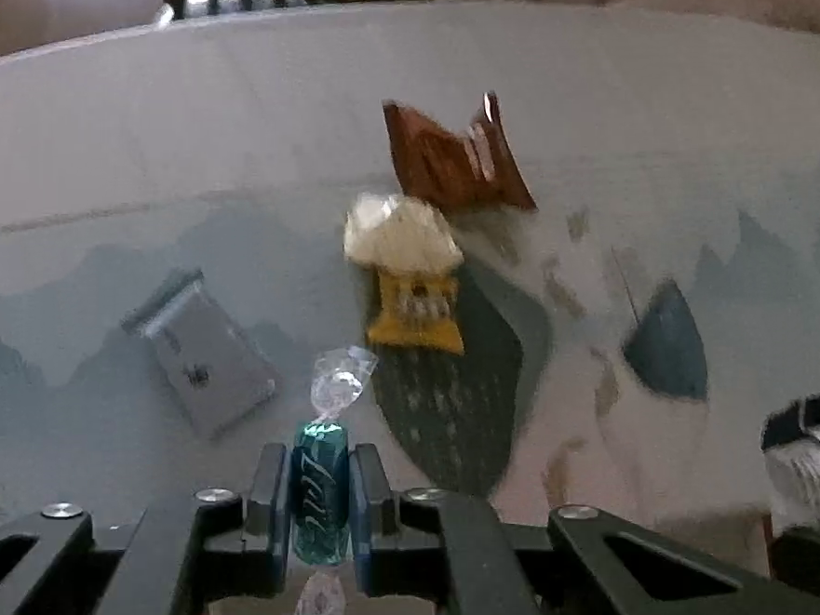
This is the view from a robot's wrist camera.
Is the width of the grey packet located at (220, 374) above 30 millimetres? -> yes
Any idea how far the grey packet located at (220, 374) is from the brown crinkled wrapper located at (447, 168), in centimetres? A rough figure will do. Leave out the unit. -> 20
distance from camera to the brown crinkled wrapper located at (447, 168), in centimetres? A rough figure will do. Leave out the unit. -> 45
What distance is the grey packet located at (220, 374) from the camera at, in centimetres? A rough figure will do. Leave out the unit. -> 40
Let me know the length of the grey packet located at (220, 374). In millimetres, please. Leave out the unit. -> 89
